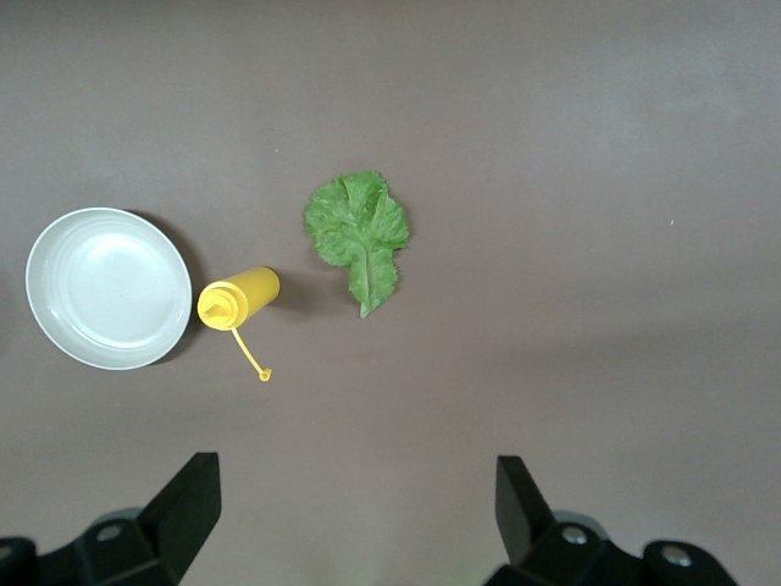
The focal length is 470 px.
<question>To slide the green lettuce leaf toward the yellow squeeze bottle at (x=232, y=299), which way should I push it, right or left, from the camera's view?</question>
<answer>Left</answer>
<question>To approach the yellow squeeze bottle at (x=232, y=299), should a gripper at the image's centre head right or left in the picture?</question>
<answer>Left</answer>
